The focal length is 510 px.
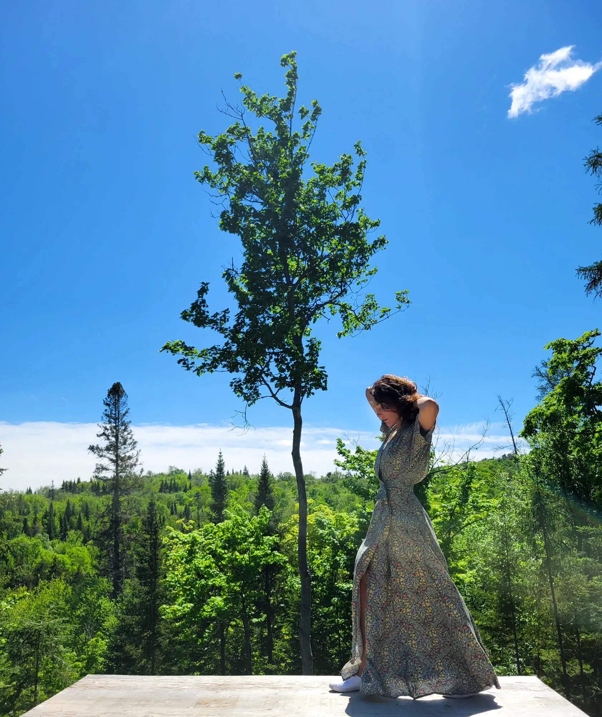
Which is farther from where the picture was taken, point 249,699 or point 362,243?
point 362,243

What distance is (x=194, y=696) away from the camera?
290cm

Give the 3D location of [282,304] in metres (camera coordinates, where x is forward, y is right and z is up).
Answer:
(11.67, -0.42, 1.22)

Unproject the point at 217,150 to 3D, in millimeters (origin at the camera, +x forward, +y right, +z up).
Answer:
(12180, -1987, 4941)

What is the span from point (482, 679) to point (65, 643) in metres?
41.8

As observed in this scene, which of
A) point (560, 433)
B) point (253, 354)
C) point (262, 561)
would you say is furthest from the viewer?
point (262, 561)

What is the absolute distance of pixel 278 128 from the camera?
1216 cm

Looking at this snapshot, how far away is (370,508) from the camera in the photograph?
67.7 feet

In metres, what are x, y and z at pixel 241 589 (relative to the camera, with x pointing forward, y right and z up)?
(28.08, -3.28, -12.69)

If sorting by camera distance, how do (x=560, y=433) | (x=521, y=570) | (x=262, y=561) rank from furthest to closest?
(x=262, y=561) > (x=521, y=570) > (x=560, y=433)

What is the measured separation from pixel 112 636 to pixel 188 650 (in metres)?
4.49

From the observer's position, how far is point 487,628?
2098 centimetres

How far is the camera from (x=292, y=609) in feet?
95.0

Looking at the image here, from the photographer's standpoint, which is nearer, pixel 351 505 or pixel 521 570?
pixel 521 570

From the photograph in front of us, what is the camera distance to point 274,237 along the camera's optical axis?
11.6 m

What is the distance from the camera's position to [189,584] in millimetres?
26500

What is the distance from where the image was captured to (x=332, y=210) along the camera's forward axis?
39.1 feet

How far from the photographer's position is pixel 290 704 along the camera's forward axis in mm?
2727

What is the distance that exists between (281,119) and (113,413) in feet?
118

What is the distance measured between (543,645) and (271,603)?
16416mm

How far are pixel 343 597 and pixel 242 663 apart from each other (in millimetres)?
12296

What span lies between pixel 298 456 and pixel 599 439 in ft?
28.0
